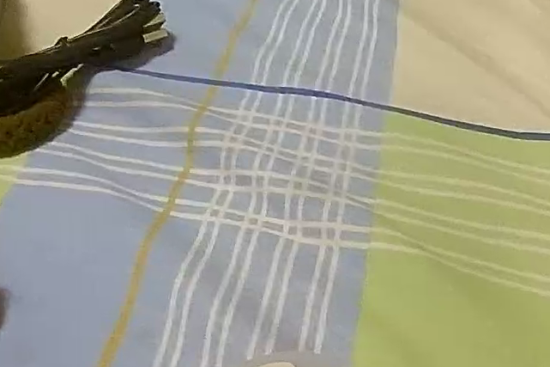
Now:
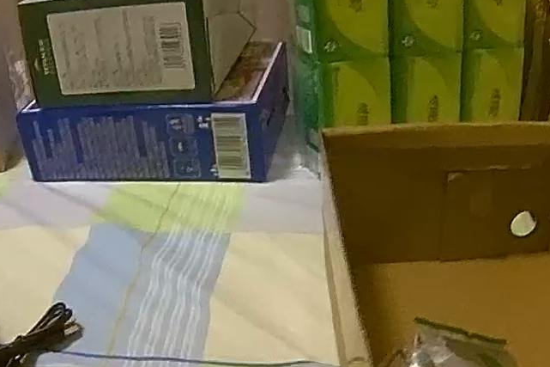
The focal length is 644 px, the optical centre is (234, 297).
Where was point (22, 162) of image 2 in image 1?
out of view
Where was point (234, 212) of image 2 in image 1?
out of view
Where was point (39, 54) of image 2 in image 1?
out of view
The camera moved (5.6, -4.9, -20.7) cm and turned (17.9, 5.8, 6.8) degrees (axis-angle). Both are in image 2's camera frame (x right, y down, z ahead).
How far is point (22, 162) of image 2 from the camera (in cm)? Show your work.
In image 1: out of view, so can't triangulate
Depth ≈ 78.1 cm
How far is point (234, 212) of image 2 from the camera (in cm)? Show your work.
In image 1: out of view, so can't triangulate
Depth ≈ 63.5 cm
